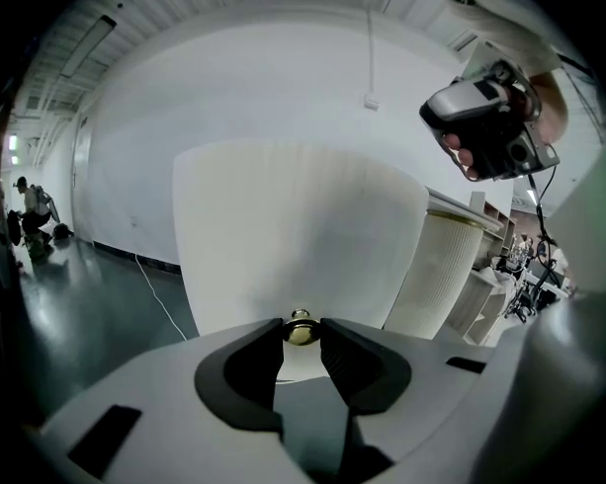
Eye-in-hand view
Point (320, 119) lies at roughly 27.9 inches from the camera.
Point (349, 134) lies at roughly 28.6 inches from the camera.
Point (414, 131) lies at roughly 27.3 inches from the camera.
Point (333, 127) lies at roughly 28.4 inches from the camera.
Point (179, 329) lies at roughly 25.0 inches from the camera.
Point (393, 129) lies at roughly 27.6 inches from the camera.
